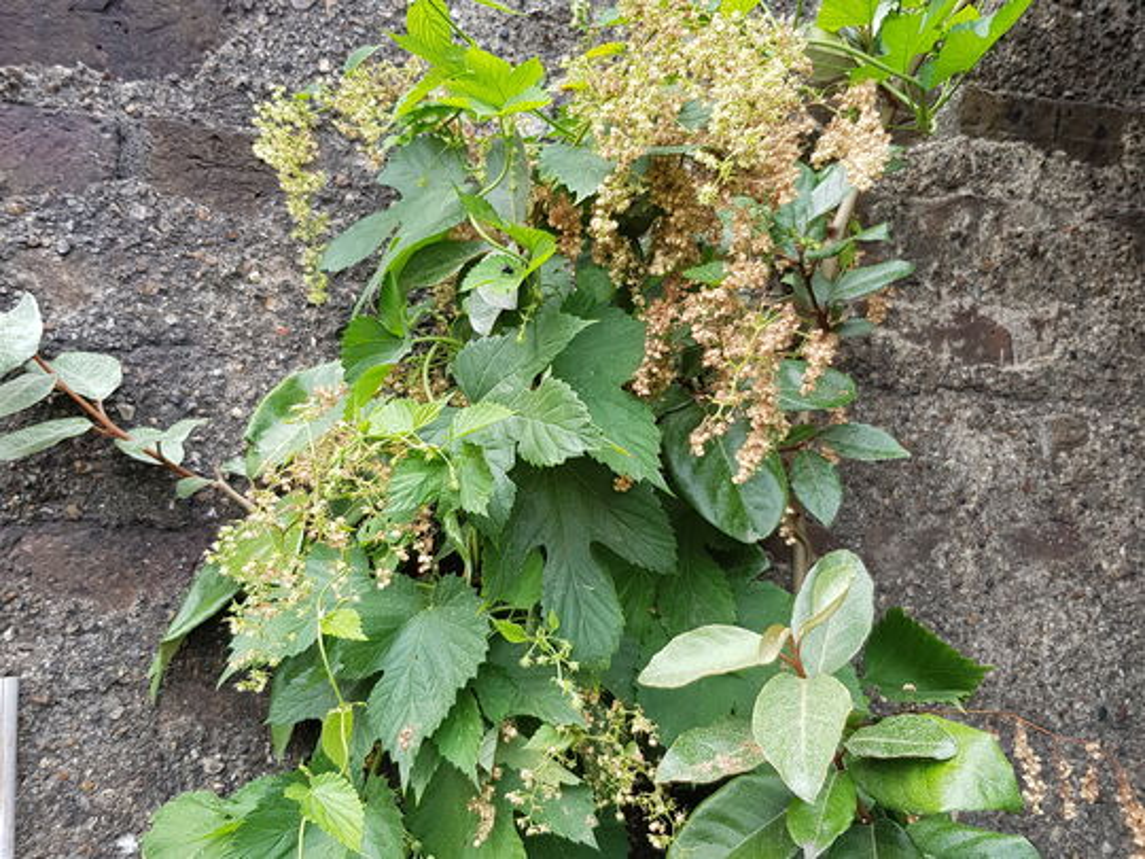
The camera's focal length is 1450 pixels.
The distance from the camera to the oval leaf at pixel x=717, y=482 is 96.4 centimeters.
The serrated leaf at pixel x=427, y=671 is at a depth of 87.7 centimeters.
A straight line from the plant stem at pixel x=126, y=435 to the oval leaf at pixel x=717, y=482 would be 39.7 centimeters long.
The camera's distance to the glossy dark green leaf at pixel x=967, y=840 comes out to 89.5 centimeters.
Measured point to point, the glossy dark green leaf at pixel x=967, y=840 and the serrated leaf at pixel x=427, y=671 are 35.0 centimeters apart.
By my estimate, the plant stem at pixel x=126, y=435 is 97.0 centimeters from the camera.
